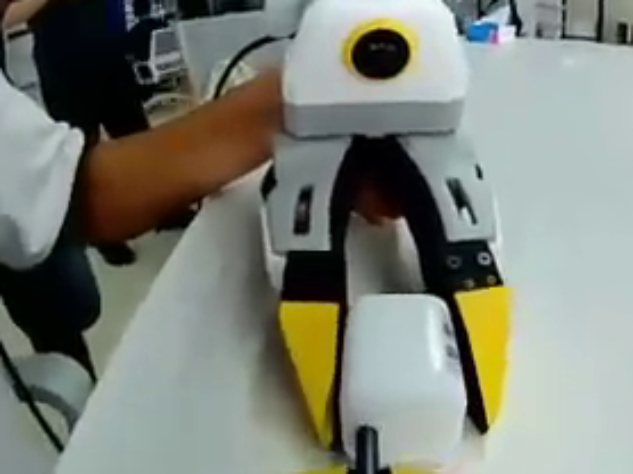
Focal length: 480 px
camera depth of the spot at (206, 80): 61 in
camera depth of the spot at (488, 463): 6 in
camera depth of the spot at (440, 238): 7 in
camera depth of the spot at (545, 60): 41 in
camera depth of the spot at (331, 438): 6 in
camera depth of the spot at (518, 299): 9 in
